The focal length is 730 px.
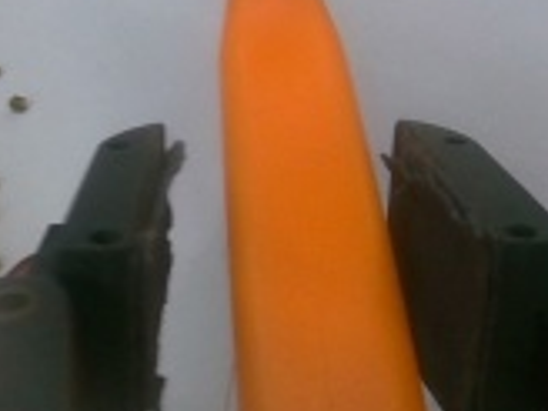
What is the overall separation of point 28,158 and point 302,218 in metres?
0.14

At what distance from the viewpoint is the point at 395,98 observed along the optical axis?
19.8cm

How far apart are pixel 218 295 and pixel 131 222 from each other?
98mm

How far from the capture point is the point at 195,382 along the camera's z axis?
16.2cm

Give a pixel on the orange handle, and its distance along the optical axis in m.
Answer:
(312, 242), 0.082 m

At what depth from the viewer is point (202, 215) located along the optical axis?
184mm

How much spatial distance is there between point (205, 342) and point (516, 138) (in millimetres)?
93

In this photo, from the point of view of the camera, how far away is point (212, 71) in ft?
0.69

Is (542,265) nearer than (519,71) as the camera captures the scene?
Yes

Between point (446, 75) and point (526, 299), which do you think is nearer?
point (526, 299)

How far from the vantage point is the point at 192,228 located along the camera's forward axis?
18.2 centimetres

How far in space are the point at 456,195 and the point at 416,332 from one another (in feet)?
0.06

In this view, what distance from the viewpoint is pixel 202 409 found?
0.521 feet

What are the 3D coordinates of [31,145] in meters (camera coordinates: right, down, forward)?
(-0.069, -0.017, 0.202)

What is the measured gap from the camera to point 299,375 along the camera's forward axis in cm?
7.4

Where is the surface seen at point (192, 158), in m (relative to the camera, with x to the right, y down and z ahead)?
(-0.022, -0.013, 0.194)

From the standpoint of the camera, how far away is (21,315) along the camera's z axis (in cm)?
6.6

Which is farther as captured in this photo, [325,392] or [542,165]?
[542,165]
